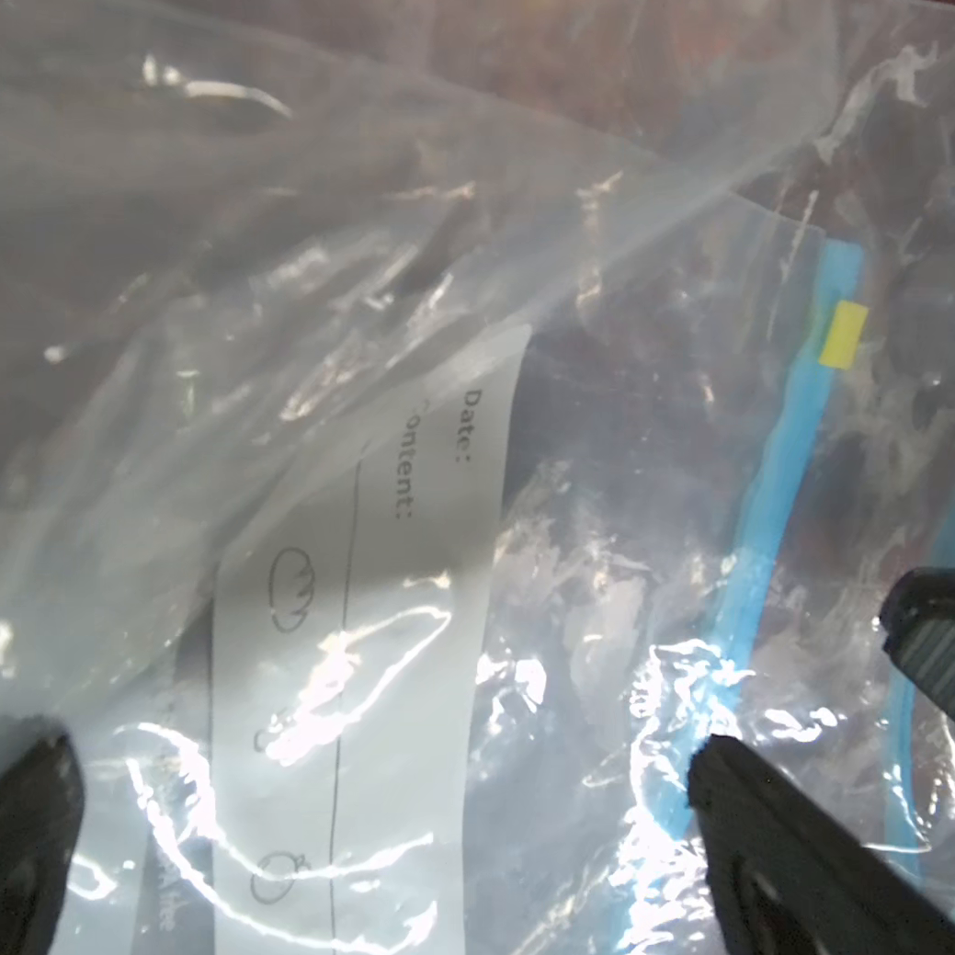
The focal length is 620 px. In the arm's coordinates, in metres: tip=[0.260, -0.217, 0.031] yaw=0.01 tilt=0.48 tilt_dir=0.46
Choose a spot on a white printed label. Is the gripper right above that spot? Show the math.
White printed label: at (348, 619)
Going straight down, the gripper lands at: (337, 683)
Error right in the image ~ 0.002 m
Error up in the image ~ 0.012 m
Image right, in the arm's axes = (cos(yaw), sin(yaw)) = (cos(0.01), sin(0.01)) = (1.000, 0.010)
Image up, in the arm's axes = (-sin(yaw), cos(yaw)) = (-0.010, 1.000)
Move = error right * image right + error up * image up = 0.002 * (1.000, 0.010) + 0.012 * (-0.010, 1.000) = (0.002, 0.012) m
Target = tip + move = (0.260, -0.217) + (0.002, 0.012) = (0.262, -0.205) m
Length of the move = sqrt(0.002**2 + 0.012**2) = 0.012 m
Lined up (within 0.02 m)? 0.012 < 0.02, so yes
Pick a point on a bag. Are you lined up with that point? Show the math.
Bag: at (318, 333)
Going straight down, the gripper lands at: (337, 683)
Error right in the image ~ -0.001 m
Error up in the image ~ 0.061 m
Image right, in the arm's axes = (cos(yaw), sin(yaw)) = (cos(0.01), sin(0.01)) = (1.000, 0.010)
Image up, in the arm's axes = (-sin(yaw), cos(yaw)) = (-0.010, 1.000)
Move = error right * image right + error up * image up = -0.001 * (1.000, 0.010) + 0.061 * (-0.010, 1.000) = (-0.002, 0.061) m
Target = tip + move = (0.260, -0.217) + (-0.002, 0.061) = (0.258, -0.156) m
Length of the move = sqrt((-0.002)**2 + 0.061**2) = 0.061 m
Lined up (within 0.02 m)? 0.061 >= 0.02, so no
